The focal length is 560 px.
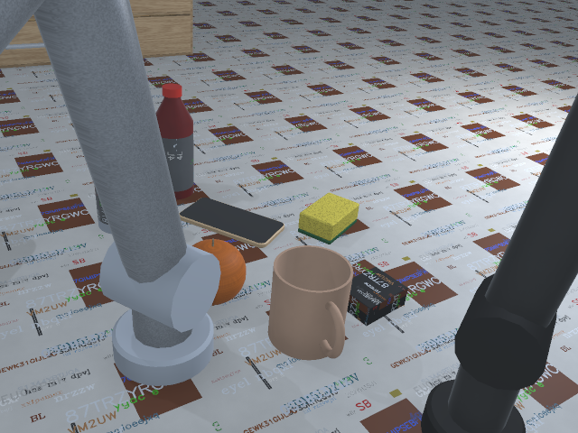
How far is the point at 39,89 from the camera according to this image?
1326 mm

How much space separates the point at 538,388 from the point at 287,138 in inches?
28.55

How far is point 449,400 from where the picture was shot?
0.550 meters

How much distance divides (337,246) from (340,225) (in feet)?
0.112

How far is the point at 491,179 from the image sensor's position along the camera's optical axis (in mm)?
1102

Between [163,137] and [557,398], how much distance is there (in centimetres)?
63.9

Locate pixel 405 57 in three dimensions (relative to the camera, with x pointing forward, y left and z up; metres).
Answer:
(1.887, -0.388, 0.533)

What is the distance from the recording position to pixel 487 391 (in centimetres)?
49.7

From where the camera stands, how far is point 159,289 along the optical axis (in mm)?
532

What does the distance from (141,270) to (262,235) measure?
330mm

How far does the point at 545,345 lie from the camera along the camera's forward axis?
448 mm

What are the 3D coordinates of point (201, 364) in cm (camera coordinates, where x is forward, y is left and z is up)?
(60.1, 9.3, -15.8)

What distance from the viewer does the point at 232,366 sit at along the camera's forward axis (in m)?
0.620

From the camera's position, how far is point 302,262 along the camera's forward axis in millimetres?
673

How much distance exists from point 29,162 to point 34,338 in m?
0.469

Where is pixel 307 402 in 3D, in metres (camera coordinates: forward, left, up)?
(0.585, -0.019, -0.193)

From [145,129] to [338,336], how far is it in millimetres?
289

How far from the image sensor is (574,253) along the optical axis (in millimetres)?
414
